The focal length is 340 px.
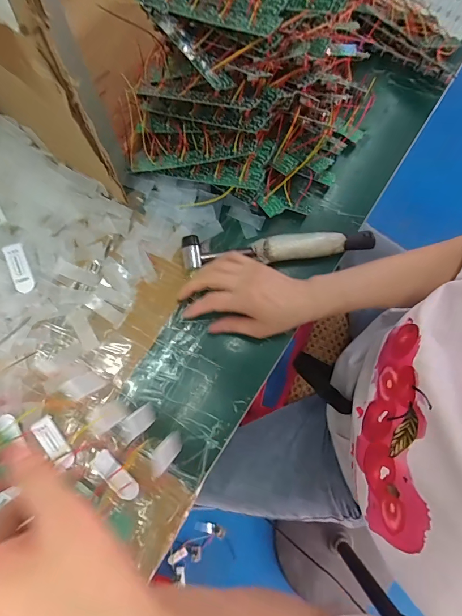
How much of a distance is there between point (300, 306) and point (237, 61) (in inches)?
10.31

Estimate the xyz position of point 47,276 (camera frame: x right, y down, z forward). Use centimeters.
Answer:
(-21.3, -3.7, 38.9)

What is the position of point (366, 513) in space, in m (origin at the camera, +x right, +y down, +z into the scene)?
(0.115, 0.174, 0.296)

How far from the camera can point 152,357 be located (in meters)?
0.403

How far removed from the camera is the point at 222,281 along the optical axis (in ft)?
1.216

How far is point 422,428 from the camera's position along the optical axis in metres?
0.258

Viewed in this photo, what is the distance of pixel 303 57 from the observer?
36.3 centimetres

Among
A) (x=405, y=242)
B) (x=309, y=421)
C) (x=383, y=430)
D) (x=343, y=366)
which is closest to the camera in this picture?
(x=383, y=430)

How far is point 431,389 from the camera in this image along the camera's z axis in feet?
0.861

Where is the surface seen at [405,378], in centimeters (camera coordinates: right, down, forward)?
(14.9, 6.0, 29.4)

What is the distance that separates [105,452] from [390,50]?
2.159 ft

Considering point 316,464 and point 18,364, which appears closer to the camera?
point 18,364

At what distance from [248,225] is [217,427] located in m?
0.254

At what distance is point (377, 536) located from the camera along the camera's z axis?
274 mm

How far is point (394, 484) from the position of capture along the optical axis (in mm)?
268

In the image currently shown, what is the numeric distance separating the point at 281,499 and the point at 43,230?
0.510 meters

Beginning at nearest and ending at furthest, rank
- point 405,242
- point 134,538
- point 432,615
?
point 432,615 < point 134,538 < point 405,242

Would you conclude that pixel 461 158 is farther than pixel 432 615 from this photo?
Yes

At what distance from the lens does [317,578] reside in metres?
0.966

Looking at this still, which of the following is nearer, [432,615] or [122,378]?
[432,615]

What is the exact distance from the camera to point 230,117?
1.226 ft

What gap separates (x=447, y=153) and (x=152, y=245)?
3.904 ft

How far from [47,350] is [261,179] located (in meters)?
0.308
